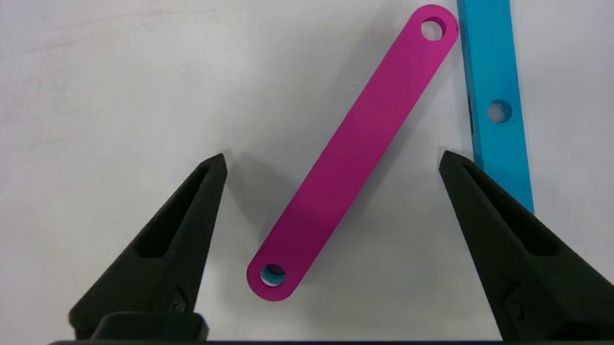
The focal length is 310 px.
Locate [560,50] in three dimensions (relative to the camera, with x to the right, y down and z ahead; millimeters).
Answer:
(107, -54, 132)

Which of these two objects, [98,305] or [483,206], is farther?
[483,206]

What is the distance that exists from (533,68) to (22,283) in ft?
0.770

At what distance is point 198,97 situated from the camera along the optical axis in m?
0.134

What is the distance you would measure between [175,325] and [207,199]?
5.0cm

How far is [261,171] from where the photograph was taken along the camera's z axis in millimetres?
132

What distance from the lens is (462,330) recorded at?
0.418 feet

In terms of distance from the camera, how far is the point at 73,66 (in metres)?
0.135

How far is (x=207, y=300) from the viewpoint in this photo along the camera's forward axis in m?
0.129

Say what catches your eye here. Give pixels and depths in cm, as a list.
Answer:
- loose pink strip [352, 153]: 11.7 cm

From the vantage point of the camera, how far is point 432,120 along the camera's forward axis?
131mm

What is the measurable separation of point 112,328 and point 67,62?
0.128 m

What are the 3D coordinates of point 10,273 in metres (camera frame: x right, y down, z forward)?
(-0.126, 0.041, 0.131)

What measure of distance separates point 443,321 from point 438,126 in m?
0.081

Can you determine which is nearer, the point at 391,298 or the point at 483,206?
the point at 483,206

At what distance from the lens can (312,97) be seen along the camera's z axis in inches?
5.26

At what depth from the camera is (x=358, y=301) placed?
129mm

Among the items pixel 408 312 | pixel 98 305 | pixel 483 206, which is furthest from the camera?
pixel 408 312
